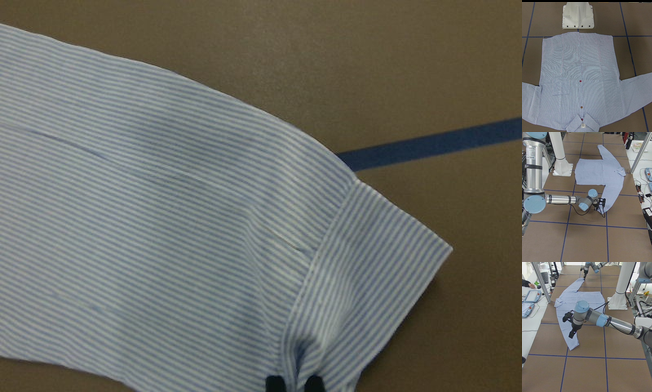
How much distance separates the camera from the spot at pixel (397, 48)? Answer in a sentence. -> The depth is 18.3 cm.
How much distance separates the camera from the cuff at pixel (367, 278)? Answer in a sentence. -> The depth is 15.8 cm.
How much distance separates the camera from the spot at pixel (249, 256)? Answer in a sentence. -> The depth is 16.7 cm.
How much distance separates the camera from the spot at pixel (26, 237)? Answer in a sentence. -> The depth is 18.1 cm.
